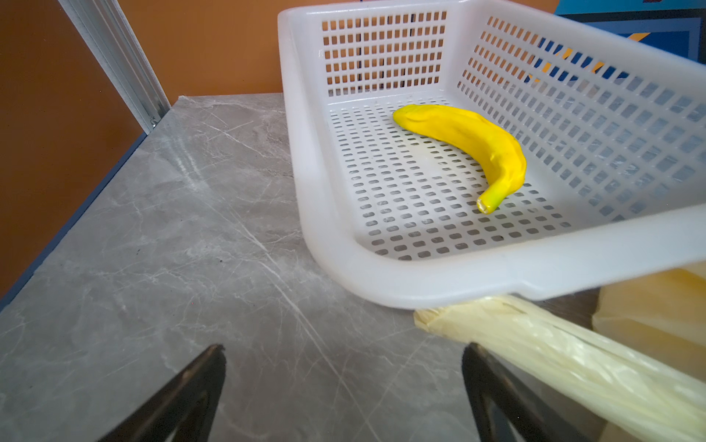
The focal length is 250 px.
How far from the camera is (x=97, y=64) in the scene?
324 mm

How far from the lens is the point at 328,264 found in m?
0.08

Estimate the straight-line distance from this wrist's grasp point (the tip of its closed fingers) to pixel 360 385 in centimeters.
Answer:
6.7

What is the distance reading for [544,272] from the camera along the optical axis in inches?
2.91

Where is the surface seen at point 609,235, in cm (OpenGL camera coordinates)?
(8.8, -0.6, -8.2)

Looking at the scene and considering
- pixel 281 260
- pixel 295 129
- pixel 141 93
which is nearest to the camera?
pixel 295 129

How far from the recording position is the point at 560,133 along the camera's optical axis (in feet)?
0.73

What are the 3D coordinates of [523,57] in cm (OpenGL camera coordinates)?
(18.4, 15.4, -25.4)

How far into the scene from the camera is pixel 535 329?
97mm

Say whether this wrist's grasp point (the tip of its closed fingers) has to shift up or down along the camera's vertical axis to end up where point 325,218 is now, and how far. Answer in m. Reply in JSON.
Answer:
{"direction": "up", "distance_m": 0.050}

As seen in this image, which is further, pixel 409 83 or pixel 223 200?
pixel 409 83

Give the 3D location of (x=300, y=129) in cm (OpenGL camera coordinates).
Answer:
(-2.3, 4.2, -12.6)

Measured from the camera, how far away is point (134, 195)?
0.829 feet

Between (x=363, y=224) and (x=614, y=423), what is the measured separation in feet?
0.54

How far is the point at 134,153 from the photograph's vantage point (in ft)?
0.98

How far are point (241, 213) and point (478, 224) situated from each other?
214 millimetres

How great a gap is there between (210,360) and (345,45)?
34.6cm

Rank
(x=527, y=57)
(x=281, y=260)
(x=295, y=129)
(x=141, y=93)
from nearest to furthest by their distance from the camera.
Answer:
(x=295, y=129) < (x=281, y=260) < (x=527, y=57) < (x=141, y=93)

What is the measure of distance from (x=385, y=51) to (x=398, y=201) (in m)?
0.22

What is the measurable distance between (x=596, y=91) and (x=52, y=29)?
542 mm

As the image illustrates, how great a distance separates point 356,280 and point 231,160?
0.27m

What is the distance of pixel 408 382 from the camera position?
146 millimetres

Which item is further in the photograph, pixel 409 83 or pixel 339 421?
pixel 409 83

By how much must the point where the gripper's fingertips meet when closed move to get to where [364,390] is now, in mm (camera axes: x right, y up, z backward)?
(11, -44, -49)

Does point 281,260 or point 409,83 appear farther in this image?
point 409,83

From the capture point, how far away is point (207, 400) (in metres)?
0.08

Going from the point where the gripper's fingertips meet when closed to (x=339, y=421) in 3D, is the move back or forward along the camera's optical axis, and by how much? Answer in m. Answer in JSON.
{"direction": "forward", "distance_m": 0.040}
